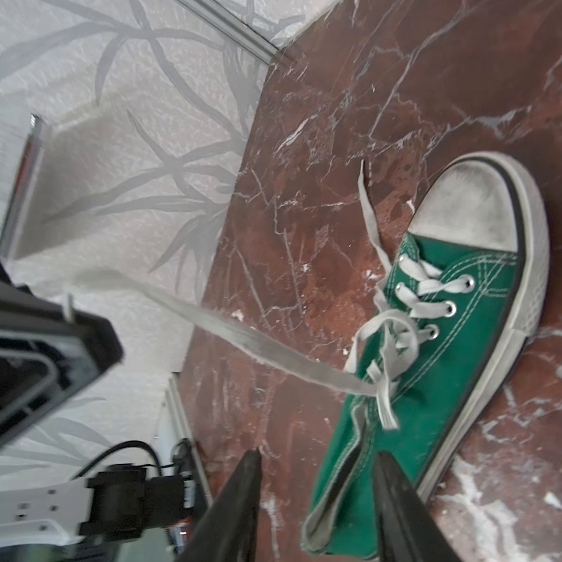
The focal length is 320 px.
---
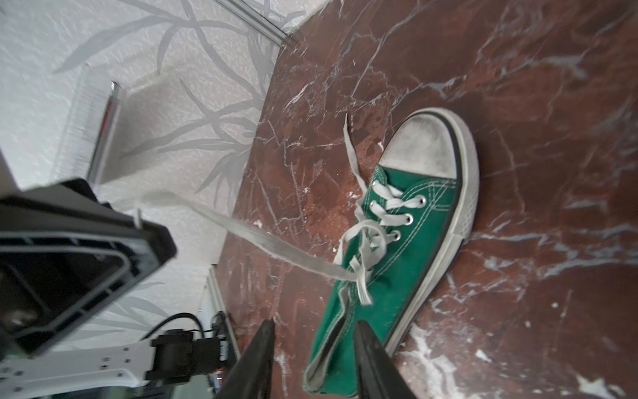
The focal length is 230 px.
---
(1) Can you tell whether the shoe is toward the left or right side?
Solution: Right.
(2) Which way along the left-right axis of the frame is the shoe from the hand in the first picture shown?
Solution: Right.
